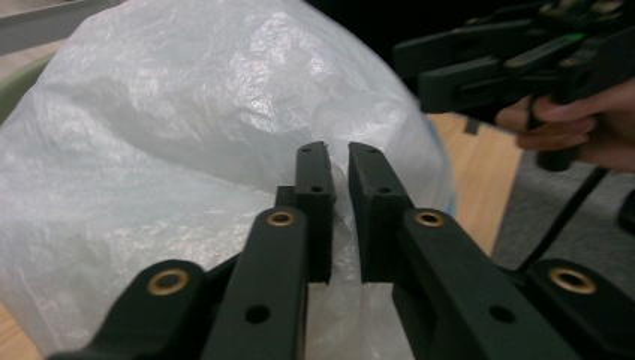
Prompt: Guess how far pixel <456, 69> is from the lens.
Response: 0.172 metres from the camera.

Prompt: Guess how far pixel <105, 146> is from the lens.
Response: 0.124 metres from the camera.

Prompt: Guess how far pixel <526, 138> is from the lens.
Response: 0.241 metres from the camera.

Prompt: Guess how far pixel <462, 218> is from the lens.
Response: 0.375 metres from the camera.

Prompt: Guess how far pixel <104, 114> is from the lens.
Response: 0.128 metres from the camera.

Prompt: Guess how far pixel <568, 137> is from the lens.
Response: 0.226 metres from the camera.

